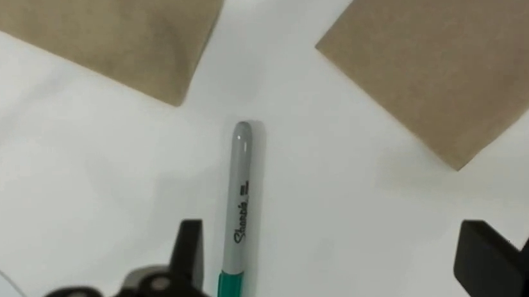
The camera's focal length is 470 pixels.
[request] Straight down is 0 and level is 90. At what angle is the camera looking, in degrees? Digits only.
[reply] 19
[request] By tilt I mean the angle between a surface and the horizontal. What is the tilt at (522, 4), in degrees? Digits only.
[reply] 1
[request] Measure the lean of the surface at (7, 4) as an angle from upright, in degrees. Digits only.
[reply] 88
